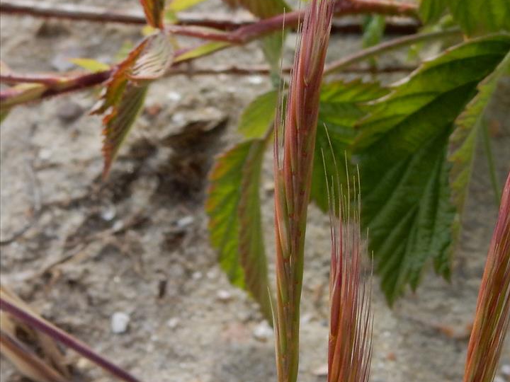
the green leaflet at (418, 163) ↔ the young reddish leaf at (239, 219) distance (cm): 3.1
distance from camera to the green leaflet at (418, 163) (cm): 19.6
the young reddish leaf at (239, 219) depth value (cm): 19.7
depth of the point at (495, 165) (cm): 23.4
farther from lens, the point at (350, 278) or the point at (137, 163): point at (137, 163)
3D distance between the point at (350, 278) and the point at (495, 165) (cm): 9.9
